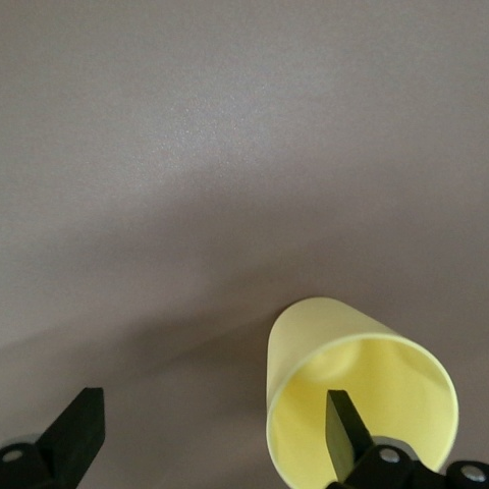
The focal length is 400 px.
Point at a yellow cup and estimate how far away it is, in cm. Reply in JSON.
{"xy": [325, 346], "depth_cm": 15.4}
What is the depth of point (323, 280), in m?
0.23
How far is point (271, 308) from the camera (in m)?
0.23
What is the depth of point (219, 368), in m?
0.23
